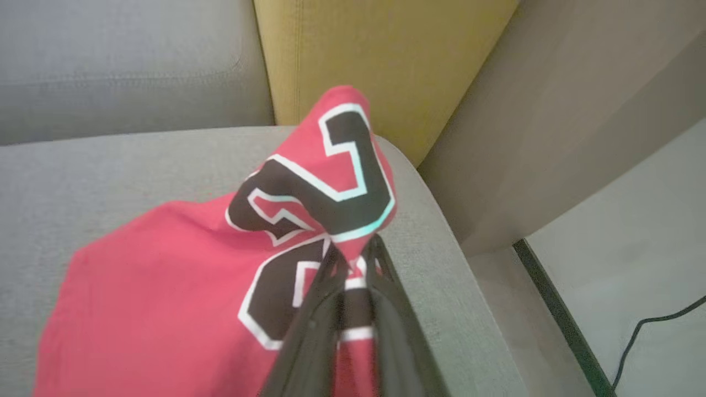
Query: Do you see a grey sofa seat anywhere?
Result: yes
Query: Can you tell how far the surface at (x=237, y=116) is from the camera? [centimetres] No need to be exact. Number only.
Result: 42
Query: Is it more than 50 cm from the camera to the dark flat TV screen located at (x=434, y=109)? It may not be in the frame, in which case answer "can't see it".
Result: can't see it
Query: What is the Euclidean distance between the surface at (x=482, y=357) and the surface at (x=94, y=94)? [centimetres] No need to be exact. Number only.
Result: 54
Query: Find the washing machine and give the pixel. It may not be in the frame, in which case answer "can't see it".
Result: can't see it
